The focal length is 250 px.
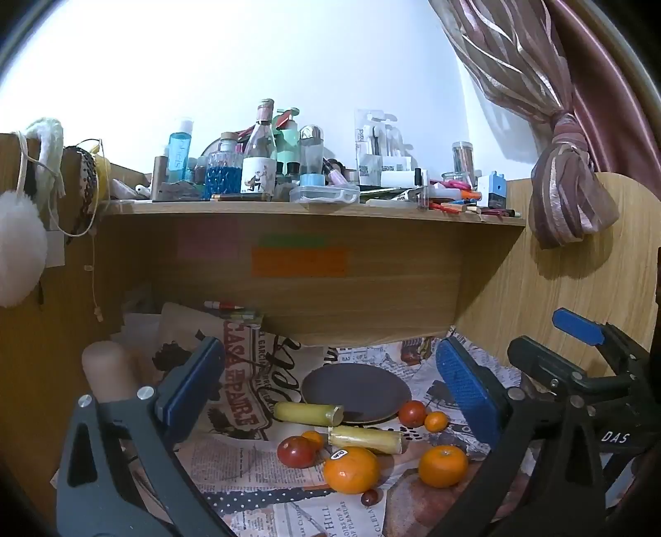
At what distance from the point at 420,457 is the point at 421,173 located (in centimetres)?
41.4

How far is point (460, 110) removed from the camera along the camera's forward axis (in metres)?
0.561

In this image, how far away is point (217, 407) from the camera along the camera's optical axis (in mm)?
357

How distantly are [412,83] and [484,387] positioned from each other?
0.724 m

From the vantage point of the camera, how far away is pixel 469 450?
25.3cm

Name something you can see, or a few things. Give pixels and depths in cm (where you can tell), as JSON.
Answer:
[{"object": "cream cylinder", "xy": [108, 368]}, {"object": "small dark red fruit", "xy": [369, 498]}, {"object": "dark round plate", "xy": [355, 388], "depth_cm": 44.8}, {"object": "wooden shelf", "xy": [314, 209], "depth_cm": 31.6}, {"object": "newspaper-print cloth", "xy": [248, 475], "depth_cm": 22.2}]

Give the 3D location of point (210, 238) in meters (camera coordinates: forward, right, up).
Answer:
(0.498, -0.255, 0.060)

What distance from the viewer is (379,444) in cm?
27.8

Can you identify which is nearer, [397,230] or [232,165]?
[232,165]

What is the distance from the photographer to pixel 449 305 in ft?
2.057

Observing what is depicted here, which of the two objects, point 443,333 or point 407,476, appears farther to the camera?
point 443,333

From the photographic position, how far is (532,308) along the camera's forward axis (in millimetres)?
368

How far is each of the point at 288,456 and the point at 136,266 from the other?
463 millimetres

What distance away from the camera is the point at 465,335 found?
22.65 inches

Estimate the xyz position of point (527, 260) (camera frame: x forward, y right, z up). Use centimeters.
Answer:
(38.3, 38.3, 1.1)

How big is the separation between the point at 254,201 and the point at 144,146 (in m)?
0.430

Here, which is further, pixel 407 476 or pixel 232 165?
pixel 232 165

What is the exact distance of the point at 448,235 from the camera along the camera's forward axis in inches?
23.32
